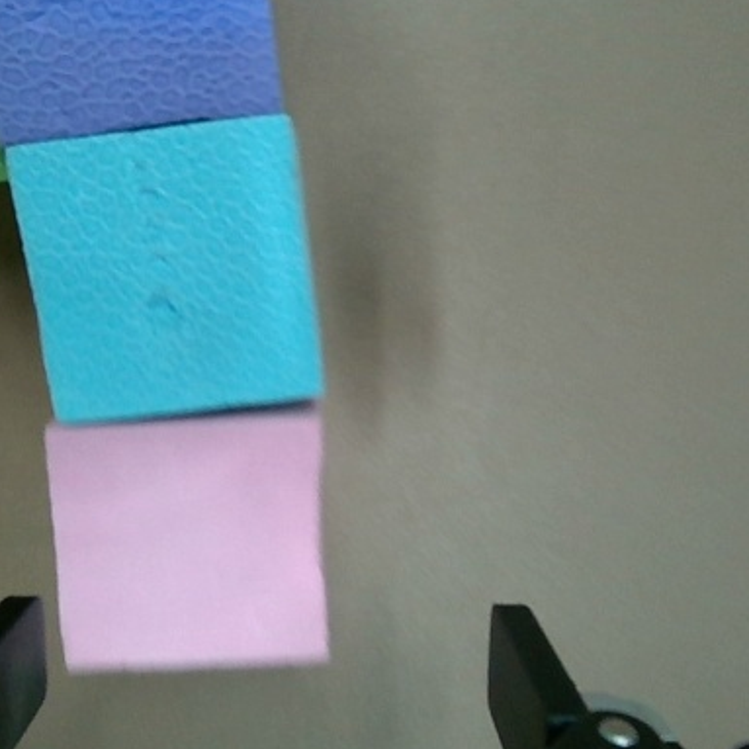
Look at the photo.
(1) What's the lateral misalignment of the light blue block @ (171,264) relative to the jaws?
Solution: 2.0cm to the left.
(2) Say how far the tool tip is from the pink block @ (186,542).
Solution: 2.9cm.
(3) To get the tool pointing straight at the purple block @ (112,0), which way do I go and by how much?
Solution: 3.0cm to the left and 13.3cm up.
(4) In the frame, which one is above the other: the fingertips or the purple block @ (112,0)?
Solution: The purple block @ (112,0).
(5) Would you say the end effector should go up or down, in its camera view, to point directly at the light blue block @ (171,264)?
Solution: Up.
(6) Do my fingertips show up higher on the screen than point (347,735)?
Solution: Yes.
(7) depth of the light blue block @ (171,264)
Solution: 15.6cm.
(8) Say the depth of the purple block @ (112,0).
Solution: 14.7cm.
